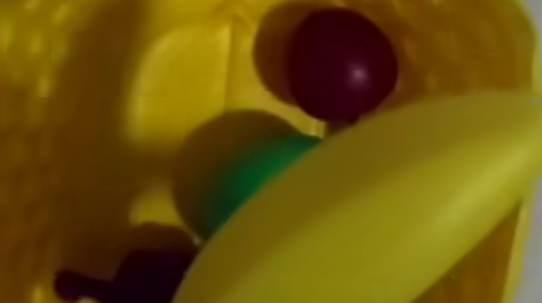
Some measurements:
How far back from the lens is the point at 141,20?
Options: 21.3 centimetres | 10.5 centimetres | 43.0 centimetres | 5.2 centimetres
21.3 centimetres
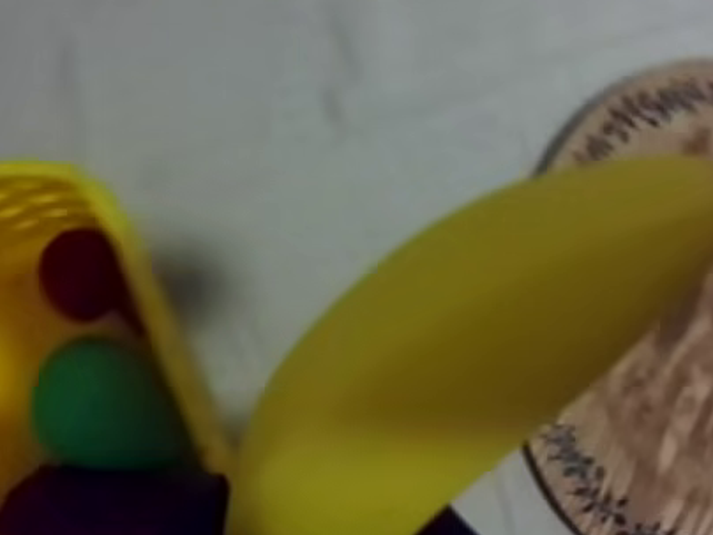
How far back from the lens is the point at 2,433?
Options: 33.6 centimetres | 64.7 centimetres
33.6 centimetres
